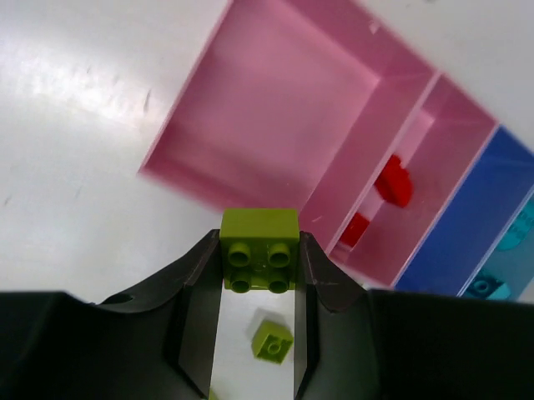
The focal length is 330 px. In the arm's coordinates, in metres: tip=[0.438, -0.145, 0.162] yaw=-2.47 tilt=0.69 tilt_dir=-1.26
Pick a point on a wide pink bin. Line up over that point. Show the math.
Wide pink bin: at (284, 108)
Going straight down, the gripper lands at: (253, 239)
Gap right in the picture: about 0.062 m
Gap up in the picture: about 0.063 m
Picture right, in the arm's axes = (cos(yaw), sin(yaw)) = (cos(-2.47), sin(-2.47)) = (-0.783, -0.622)
Picture up, in the arm's axes = (-sin(yaw), cos(yaw)) = (0.622, -0.783)
Move = gap right * picture right + gap up * picture up = 0.062 * (-0.783, -0.622) + 0.063 * (0.622, -0.783) = (-0.009, -0.088) m
Target = tip + move = (0.438, -0.145) + (-0.009, -0.088) = (0.429, -0.233) m
Length of the move = sqrt((-0.009)^2 + (-0.088)^2) = 0.088 m
Lined up already (within 0.02 m)? 0.088 >= 0.02, so no
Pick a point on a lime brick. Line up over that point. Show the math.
Lime brick: at (259, 237)
Going straight down, the gripper lands at: (253, 239)
Gap right in the picture: about -0.002 m
Gap up in the picture: about 0.008 m
Picture right, in the arm's axes = (cos(yaw), sin(yaw)) = (cos(-2.47), sin(-2.47)) = (-0.783, -0.622)
Picture up, in the arm's axes = (-sin(yaw), cos(yaw)) = (0.622, -0.783)
Move = gap right * picture right + gap up * picture up = -0.002 * (-0.783, -0.622) + 0.008 * (0.622, -0.783) = (0.007, -0.005) m
Target = tip + move = (0.438, -0.145) + (0.007, -0.005) = (0.445, -0.150) m
Length of the move = sqrt(0.007^2 + (-0.005)^2) = 0.009 m
Lined up already (within 0.02 m)? 0.009 < 0.02, so yes
